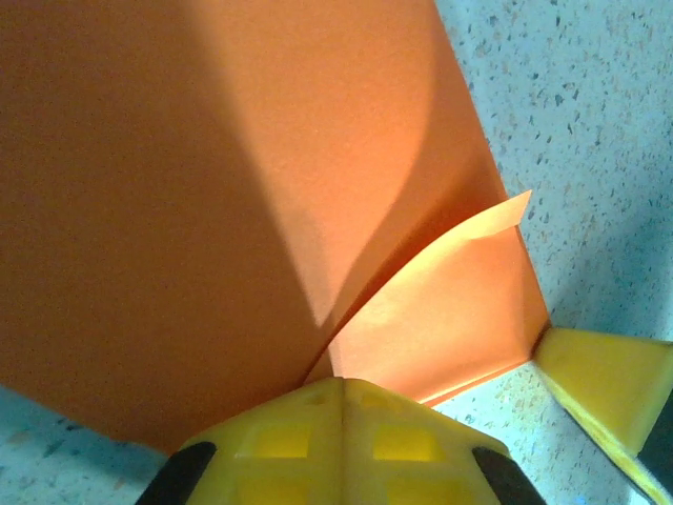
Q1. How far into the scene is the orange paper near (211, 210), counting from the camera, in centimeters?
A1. 6.8 cm

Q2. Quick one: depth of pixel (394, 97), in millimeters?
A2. 85 mm

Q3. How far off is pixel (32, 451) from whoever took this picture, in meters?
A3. 0.061 m

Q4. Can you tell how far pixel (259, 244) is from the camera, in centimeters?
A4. 7.5 cm

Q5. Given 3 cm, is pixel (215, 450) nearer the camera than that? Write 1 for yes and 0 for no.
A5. 0

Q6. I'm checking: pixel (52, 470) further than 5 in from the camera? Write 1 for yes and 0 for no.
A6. 0

